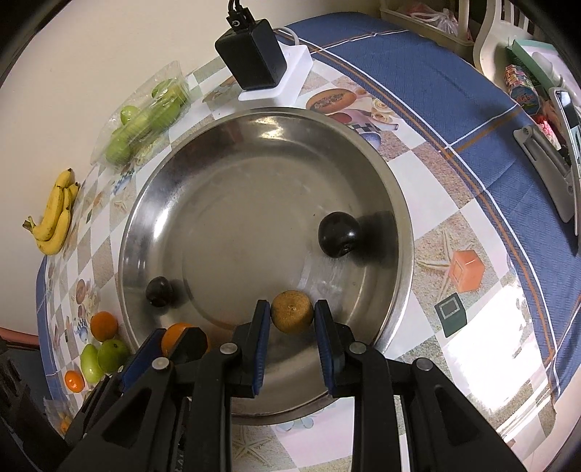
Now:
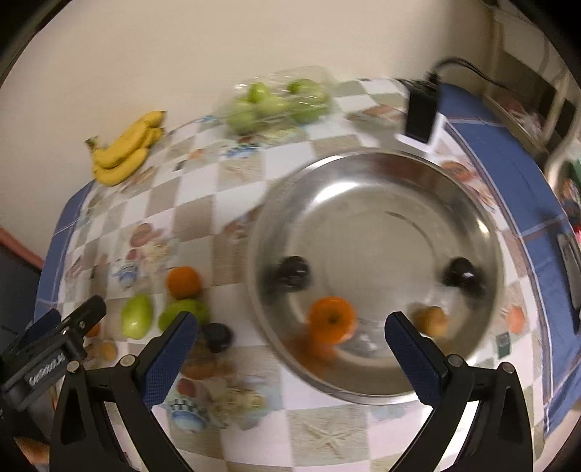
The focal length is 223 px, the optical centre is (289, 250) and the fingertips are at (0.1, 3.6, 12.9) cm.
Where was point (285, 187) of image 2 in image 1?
[134, 211]
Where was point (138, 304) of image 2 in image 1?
[87, 353]
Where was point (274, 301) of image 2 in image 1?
[153, 327]
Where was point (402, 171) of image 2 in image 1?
[241, 134]
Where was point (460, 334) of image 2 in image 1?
[361, 314]
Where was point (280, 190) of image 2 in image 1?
[131, 217]
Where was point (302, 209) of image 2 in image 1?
[156, 225]
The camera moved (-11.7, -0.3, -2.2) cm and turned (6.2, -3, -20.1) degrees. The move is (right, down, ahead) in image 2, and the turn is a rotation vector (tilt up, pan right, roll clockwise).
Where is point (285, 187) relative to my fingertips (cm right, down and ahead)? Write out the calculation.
Same point in image 1: (134, 211)
Lens distortion: too large to triangulate
Estimated depth ≈ 20.9 cm
Right of the camera ≈ -0.4 cm
Down from the camera ≈ -6.1 cm
Offset = (right, down, depth) - fingertips = (-0.4, -6.1, 20.9) - (0.1, 3.6, 12.9) = (-0.5, -9.7, 8.0) cm
Is that point where the fingertips would close? no
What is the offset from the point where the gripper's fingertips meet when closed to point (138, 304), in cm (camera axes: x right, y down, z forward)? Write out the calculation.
Same point in image 1: (87, 353)
Lens distortion: too large to triangulate
Estimated depth ≈ 19.5 cm
Right of the camera ≈ -16.2 cm
Down from the camera ≈ 5.9 cm
Offset = (right, down, depth) - fingertips = (-16.2, 5.9, 19.5) - (0.1, 3.6, 12.9) = (-16.3, 2.3, 6.6) cm
Is that point where the fingertips would close? no
